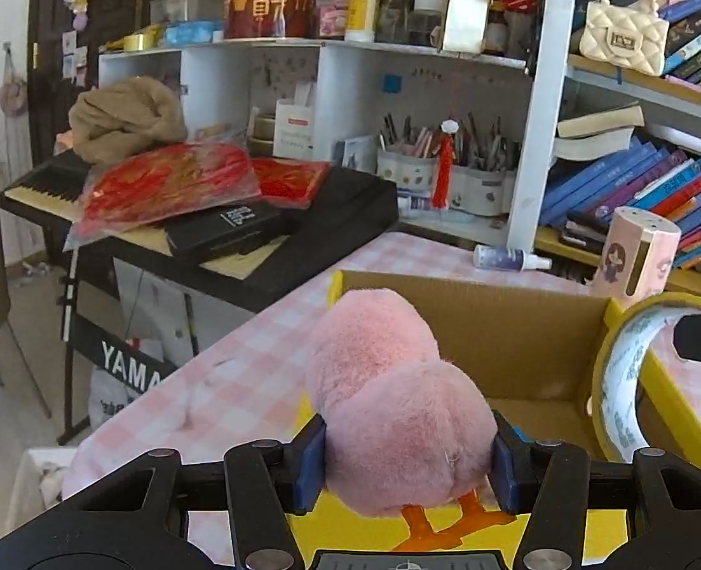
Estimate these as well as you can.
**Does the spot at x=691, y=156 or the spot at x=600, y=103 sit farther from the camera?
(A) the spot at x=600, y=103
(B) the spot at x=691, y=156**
(A)

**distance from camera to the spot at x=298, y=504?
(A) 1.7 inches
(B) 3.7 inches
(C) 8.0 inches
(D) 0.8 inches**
(B)

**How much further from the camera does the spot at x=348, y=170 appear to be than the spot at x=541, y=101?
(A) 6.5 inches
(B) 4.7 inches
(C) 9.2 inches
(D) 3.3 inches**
(C)

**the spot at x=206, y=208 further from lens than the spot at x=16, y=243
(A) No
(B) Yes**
(A)

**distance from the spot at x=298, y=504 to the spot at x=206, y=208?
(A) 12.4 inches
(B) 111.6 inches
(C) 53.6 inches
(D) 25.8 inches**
(D)

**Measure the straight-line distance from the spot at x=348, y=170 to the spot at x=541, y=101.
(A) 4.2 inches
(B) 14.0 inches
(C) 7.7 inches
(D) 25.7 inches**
(B)

